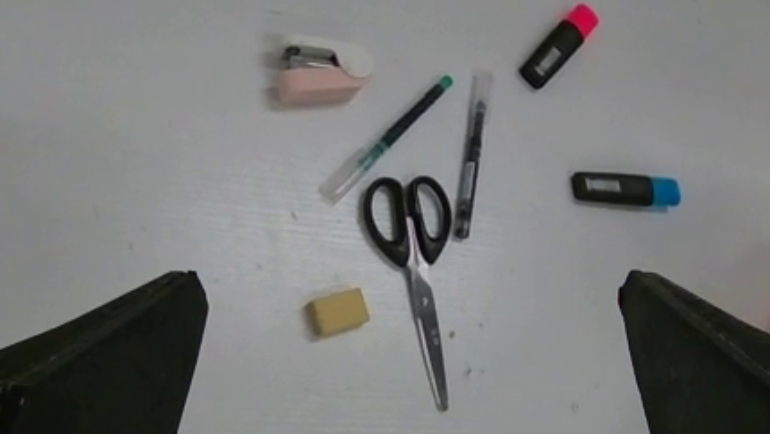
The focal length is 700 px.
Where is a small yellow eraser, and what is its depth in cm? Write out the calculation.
Location: (333, 314)
Edges: (312, 321), (365, 305)
Size in the image = √((365 − 312)² + (321 − 305)²) = 55 px
Actual size ≈ 3.4 cm
Depth = focal length × actual size / size in the image = 700 × 3.4 / 55 = 43.3 cm
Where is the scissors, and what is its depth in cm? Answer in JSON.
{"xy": [412, 248], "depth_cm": 47.1}
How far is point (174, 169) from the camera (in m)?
0.41
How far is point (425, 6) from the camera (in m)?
0.55
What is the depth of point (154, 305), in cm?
12.4
